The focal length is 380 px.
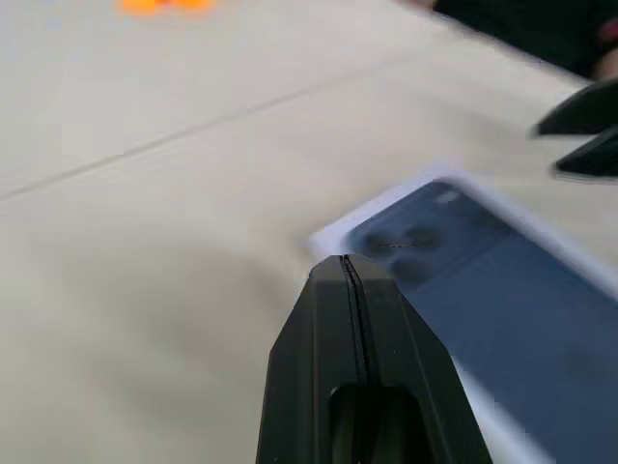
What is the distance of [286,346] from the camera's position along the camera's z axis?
6.8 cm

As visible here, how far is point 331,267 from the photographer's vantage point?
0.272 feet

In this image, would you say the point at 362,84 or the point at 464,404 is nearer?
the point at 464,404

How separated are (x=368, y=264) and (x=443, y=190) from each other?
12.7cm

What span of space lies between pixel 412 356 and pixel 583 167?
179 mm

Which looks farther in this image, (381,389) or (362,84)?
(362,84)

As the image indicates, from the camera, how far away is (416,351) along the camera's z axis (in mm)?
63

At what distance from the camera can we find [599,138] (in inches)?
7.55

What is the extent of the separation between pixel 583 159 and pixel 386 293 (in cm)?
17.4

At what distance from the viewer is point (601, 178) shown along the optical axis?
178 millimetres

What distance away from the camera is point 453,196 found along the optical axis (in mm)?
191

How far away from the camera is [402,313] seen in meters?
0.07

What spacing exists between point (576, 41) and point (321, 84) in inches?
33.28

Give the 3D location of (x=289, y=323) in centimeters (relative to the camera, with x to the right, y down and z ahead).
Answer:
(-0.4, 1.7, 7.3)

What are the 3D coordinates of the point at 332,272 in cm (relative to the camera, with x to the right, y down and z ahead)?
(0.5, 0.8, 8.0)

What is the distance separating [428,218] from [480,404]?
87mm

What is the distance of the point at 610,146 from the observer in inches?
6.98

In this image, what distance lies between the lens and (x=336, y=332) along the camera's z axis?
64 mm

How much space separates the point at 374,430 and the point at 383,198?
14.3 centimetres

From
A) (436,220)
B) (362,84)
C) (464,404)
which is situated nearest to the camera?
(464,404)

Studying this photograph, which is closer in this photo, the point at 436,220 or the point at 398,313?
the point at 398,313

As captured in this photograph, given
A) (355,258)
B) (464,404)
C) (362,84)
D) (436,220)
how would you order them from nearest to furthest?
1. (464,404)
2. (355,258)
3. (436,220)
4. (362,84)

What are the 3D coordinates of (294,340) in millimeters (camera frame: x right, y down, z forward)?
(-2, 19, 67)
